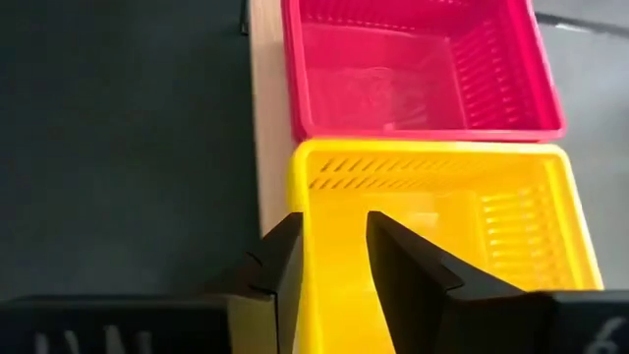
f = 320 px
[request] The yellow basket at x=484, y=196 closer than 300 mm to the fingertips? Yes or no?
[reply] Yes
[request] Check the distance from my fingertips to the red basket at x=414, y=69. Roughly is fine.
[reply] 18 cm
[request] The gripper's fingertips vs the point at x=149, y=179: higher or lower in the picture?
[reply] Lower
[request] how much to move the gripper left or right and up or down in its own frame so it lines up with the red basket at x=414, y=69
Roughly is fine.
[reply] Right by 7 cm; up by 5 cm
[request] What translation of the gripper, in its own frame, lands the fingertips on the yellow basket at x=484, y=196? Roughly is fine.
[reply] Right by 10 cm; down by 3 cm; forward by 10 cm
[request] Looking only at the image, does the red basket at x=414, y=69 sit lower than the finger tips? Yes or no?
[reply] No
